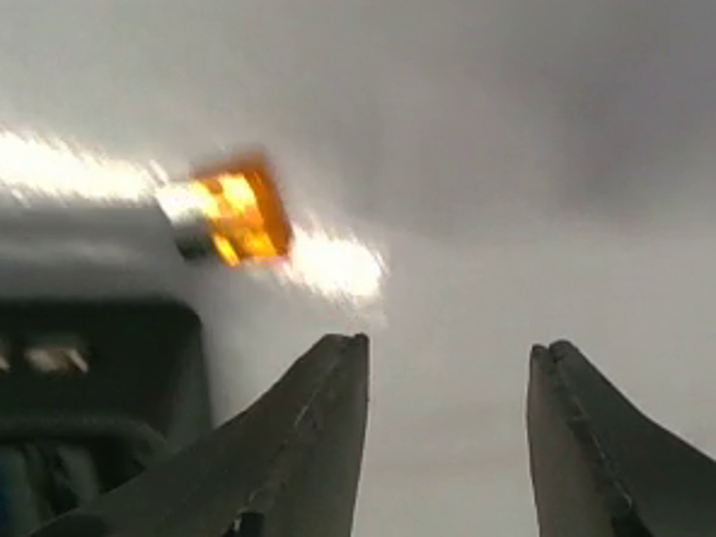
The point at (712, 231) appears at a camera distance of 0.164 metres.
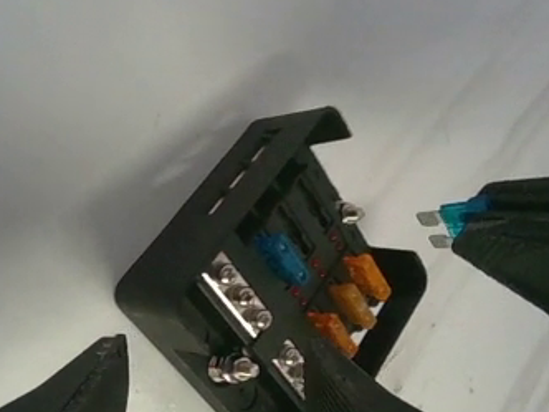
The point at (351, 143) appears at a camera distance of 0.266 metres.
